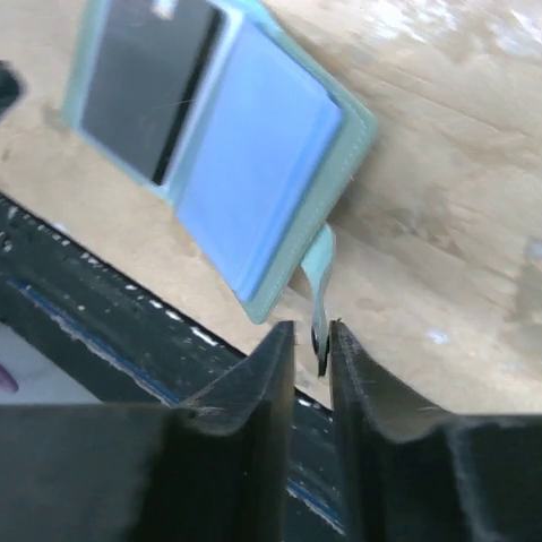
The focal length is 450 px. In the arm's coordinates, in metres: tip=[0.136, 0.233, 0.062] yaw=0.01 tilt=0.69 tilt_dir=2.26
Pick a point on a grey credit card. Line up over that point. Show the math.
Grey credit card: at (158, 42)
Going straight down, the gripper lands at: (369, 280)
Offset right in the picture ≈ -0.095 m
Offset up in the picture ≈ 0.098 m
Picture right, in the arm's axes = (cos(yaw), sin(yaw)) = (cos(0.01), sin(0.01)) = (1.000, 0.010)
Picture up, in the arm's axes = (-sin(yaw), cos(yaw)) = (-0.010, 1.000)
Move = offset right × picture right + offset up × picture up = -0.095 × (1.000, 0.010) + 0.098 × (-0.010, 1.000) = (-0.096, 0.097) m
New position = tip + move = (0.136, 0.233) + (-0.096, 0.097) = (0.040, 0.330) m
Distance to move = √((-0.096)² + 0.097²) = 0.136 m
Already lined up (within 0.02 m)? 0.136 ≥ 0.02, so no
